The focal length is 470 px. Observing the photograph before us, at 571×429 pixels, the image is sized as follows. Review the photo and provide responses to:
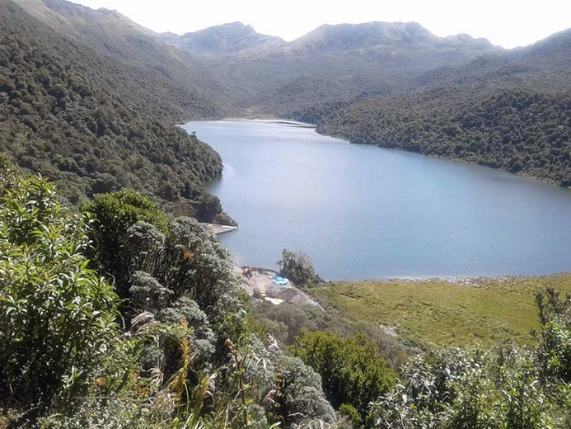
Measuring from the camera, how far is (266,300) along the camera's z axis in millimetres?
21354

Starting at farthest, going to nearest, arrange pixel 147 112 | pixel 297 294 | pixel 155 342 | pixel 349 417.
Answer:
pixel 147 112
pixel 297 294
pixel 349 417
pixel 155 342

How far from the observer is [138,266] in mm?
8730

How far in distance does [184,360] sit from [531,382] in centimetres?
309

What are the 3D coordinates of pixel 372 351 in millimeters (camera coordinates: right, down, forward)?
(2043, 3232, 10913)

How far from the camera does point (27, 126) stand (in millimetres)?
40384

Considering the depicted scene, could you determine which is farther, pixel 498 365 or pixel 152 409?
pixel 498 365

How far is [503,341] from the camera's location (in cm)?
596

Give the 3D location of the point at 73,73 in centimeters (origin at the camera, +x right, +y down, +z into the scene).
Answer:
(-2452, -1642, 5591)

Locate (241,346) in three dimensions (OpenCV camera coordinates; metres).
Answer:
(-0.65, 1.94, 6.94)

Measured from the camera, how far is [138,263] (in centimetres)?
875

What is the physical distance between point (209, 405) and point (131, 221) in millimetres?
5325

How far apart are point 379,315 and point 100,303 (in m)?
23.5

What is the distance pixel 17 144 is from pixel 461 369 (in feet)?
123

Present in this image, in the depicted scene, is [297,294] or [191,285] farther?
[297,294]

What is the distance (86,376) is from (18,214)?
6.27ft

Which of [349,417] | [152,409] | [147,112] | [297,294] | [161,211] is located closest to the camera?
[152,409]

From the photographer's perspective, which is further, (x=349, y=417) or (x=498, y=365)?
(x=349, y=417)

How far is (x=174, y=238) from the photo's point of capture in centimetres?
920

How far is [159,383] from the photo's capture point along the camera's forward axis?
151 inches

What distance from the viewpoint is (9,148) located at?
34.3 m

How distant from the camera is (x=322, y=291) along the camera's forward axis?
28.6m

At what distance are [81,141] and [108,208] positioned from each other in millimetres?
38790
